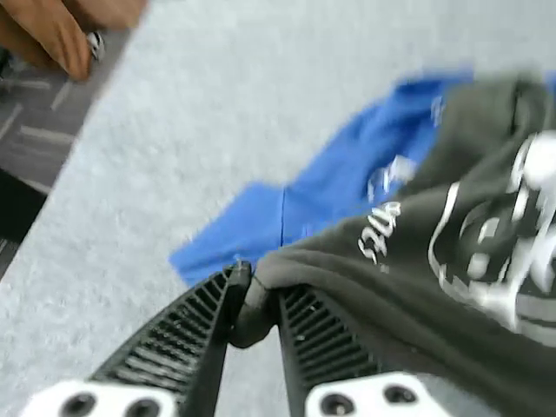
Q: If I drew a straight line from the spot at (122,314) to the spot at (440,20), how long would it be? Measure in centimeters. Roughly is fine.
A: 40
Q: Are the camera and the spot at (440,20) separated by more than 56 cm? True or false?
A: False
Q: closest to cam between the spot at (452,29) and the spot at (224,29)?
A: spot at (452,29)
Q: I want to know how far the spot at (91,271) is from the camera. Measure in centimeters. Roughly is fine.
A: 39
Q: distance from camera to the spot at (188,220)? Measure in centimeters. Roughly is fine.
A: 38
